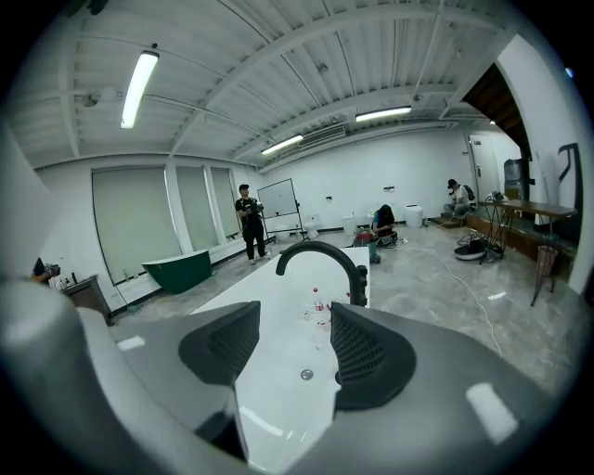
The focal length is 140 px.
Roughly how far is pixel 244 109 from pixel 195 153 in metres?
1.647

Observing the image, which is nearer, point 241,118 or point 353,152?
point 241,118

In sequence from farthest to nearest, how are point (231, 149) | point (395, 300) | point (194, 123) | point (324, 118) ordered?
point (231, 149)
point (324, 118)
point (194, 123)
point (395, 300)

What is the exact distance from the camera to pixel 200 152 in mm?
2787

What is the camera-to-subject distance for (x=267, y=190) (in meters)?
3.990

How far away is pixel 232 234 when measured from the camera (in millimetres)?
4039

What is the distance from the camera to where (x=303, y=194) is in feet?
15.306

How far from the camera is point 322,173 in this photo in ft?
13.739

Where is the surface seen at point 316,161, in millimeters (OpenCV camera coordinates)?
(710, -2287, 4168)

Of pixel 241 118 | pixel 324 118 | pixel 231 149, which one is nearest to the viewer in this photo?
pixel 241 118

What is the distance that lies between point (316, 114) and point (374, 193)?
8.599 ft

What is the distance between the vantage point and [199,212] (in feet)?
10.263

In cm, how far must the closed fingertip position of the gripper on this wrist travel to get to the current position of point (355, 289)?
23.1

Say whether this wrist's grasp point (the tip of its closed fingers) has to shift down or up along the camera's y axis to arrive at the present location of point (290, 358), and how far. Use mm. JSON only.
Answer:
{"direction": "down", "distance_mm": 682}

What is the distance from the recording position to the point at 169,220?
2.494 m

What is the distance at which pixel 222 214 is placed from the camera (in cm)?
376.9

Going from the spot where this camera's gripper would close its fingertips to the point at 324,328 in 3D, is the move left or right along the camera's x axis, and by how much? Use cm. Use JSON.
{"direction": "right", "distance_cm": 20.7}

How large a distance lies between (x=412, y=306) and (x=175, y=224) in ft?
13.282

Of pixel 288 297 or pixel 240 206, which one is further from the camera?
pixel 240 206

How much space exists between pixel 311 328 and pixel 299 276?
1.413ft

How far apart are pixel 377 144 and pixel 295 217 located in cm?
339.5

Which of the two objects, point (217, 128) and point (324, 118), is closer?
point (217, 128)

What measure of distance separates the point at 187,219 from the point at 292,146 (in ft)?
11.643

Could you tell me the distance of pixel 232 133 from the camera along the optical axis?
2.648 metres

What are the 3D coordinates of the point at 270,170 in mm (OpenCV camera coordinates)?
(-902, -2373, 4963)

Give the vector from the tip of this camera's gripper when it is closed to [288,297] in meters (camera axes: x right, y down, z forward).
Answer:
(-0.048, 0.488, 1.022)

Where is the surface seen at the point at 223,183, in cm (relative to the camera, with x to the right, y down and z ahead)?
(-213.6, -150.7, 381.4)
